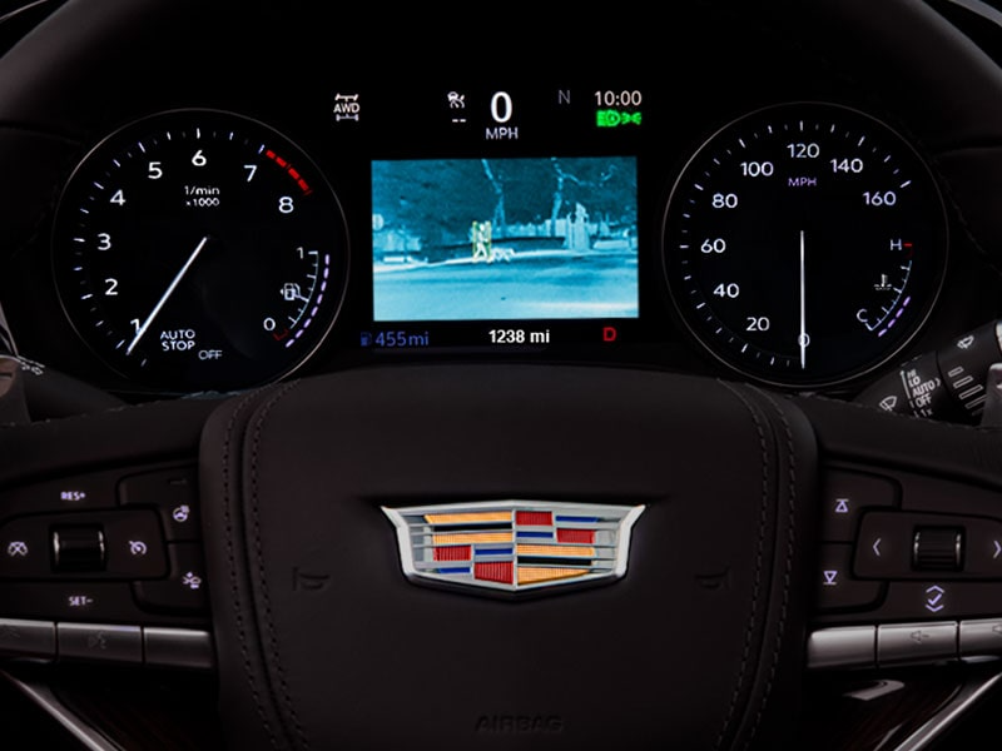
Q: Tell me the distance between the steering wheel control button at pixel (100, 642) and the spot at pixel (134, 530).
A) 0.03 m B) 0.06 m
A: A) 0.03 m
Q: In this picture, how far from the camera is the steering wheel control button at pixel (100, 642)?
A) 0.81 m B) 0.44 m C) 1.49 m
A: A) 0.81 m
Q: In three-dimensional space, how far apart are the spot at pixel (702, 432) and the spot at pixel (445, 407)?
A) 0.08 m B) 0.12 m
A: A) 0.08 m
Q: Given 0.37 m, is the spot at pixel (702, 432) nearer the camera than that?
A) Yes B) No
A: B) No
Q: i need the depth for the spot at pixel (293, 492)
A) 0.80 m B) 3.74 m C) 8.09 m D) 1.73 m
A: A) 0.80 m
